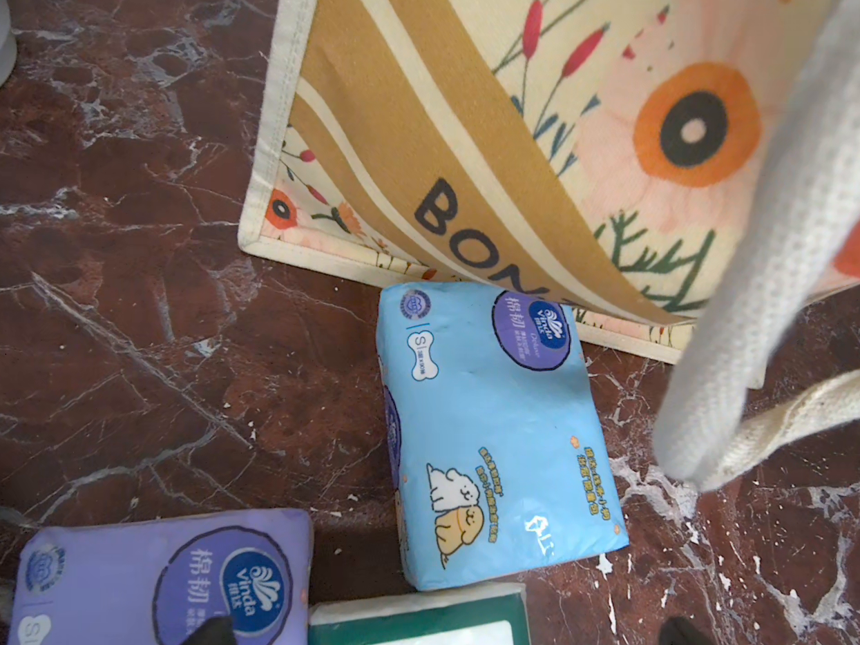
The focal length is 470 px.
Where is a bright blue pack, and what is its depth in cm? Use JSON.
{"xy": [506, 500], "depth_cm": 20.3}
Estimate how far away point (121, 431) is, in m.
0.23
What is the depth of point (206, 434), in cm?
23.7
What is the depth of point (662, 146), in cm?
11.6
